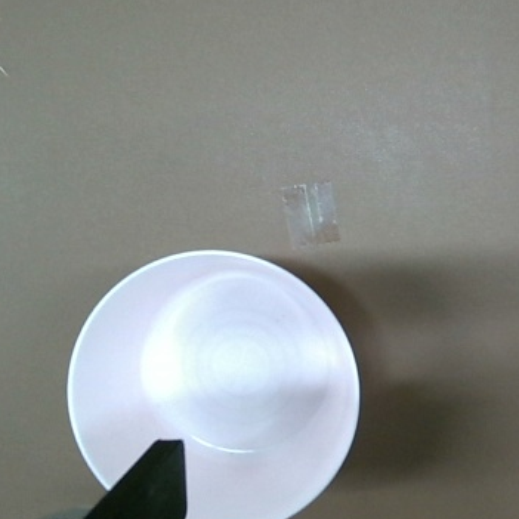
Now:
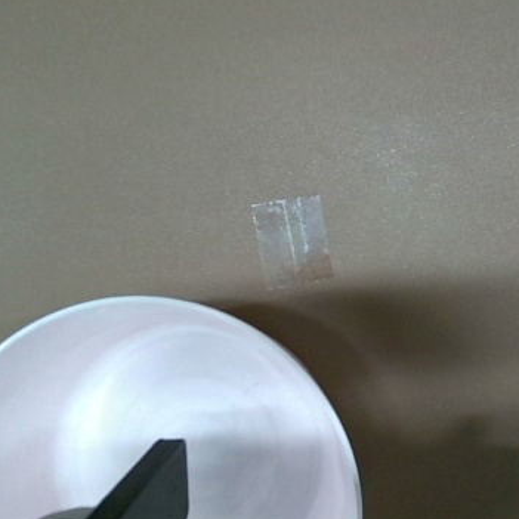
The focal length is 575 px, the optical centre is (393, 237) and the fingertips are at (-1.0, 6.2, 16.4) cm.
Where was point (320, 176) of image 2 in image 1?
[331, 168]
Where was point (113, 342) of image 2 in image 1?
[181, 285]
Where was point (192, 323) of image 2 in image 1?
[239, 271]
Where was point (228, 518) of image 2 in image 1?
[263, 409]
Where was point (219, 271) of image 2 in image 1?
[257, 234]
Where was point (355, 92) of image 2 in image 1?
[357, 104]
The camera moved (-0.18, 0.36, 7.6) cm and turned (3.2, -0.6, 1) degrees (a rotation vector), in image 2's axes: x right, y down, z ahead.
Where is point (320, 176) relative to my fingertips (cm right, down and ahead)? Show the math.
In image 1: (331, 168)
Lens distortion: small
Corrected for the turn = (331, 168) rotated by (-3.2, 0.6, -1) degrees = (336, 201)
Shift in y = 201 - 176 = 25 px
Pixels from centre = 201 - 237 = -36 px
Depth = (focal length * move down - pixels from centre * move ahead) / shift = (575 * 0.36 - (-36) * 7.6) / 25 = (207 - (-273.6)) / 25 = 480.6 / 25 = 19.2 cm
Right of the camera = (x - centre x) * depth / focal length = (320 - 393) * 19.2 / 575 = -2.4 cm
Down from the camera = (y - centre y) * depth / focal length = (176 - 237) * 19.2 / 575 = -2.0 cm
Offset = (right, down, depth) - fingertips = (-2.4, -2.0, 19.2) - (-1.0, 6.2, 16.4) = (-1.4, -8.2, 2.8) cm
If I closed now, would that point be between the fingertips? no
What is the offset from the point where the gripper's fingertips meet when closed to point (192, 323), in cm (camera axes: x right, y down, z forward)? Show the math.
In image 1: (239, 271)
Lens distortion: small
Corrected for the turn = (239, 271) rotated by (-3.2, 0.6, -1) degrees = (246, 306)
Shift in x = 246 - 192 = 54 px
Pixels from centre = 246 - 393 = -147 px
Depth = (focal length * move right - pixels from centre * move ahead) / shift = (575 * (-0.18) - (-147) * 7.6) / 54 = (-103.5 - (-1117.2)) / 54 = 1013.7 / 54 = 18.8 cm
Right of the camera = (x - centre x) * depth / focal length = (192 - 393) * 18.8 / 575 = -6.6 cm
Down from the camera = (y - centre y) * depth / focal length = (323 - 237) * 18.8 / 575 = 2.8 cm
Offset = (right, down, depth) - fingertips = (-6.6, 2.8, 18.8) - (-1.0, 6.2, 16.4) = (-5.6, -3.4, 2.4) cm
If I closed now, would that point be between the fingertips? no
